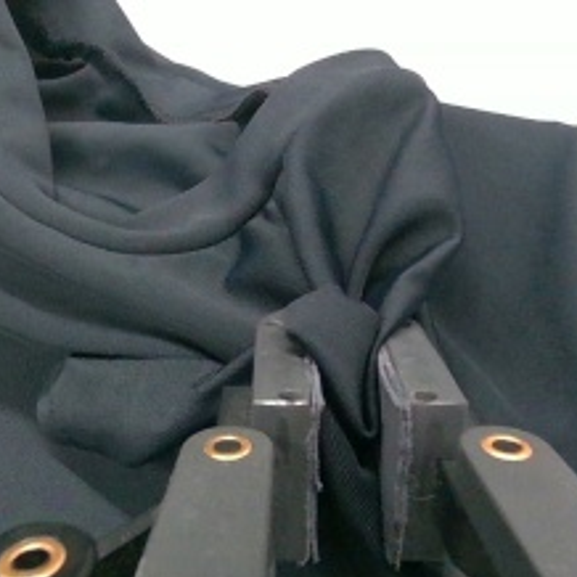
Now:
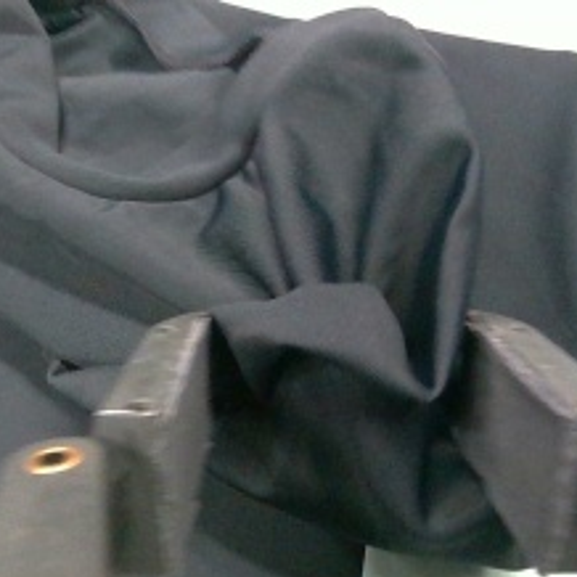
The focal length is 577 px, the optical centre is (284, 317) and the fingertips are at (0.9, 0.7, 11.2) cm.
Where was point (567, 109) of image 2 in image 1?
[559, 174]
